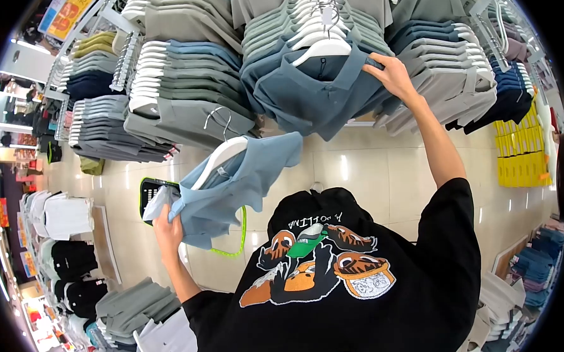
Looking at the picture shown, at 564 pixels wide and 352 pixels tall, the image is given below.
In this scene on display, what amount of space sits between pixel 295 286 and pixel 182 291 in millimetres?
313

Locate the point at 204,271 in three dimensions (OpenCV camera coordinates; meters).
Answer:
(-0.695, 0.870, 1.514)

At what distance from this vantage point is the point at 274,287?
269 mm

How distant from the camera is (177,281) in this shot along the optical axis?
0.372m

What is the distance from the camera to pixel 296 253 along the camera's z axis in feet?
1.142

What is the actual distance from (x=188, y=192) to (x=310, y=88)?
1.257 ft

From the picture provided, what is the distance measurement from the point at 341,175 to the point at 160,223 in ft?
4.190

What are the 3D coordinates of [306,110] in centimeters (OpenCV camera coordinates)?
(8.3, -21.9, 62.0)

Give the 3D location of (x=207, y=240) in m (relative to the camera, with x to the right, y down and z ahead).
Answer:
(-0.242, 0.209, 0.578)

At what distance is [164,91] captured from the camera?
0.438 meters

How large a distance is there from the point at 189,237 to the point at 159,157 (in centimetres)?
88.0

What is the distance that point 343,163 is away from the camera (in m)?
1.423

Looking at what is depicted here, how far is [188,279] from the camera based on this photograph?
0.403 m

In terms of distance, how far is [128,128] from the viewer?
1.789 ft

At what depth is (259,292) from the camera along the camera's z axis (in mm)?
297

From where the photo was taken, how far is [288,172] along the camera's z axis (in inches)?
61.46

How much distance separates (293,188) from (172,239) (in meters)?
1.132
